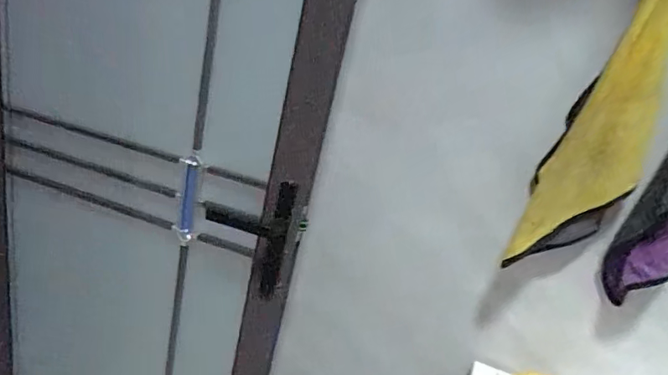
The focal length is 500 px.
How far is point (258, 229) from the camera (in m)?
0.752
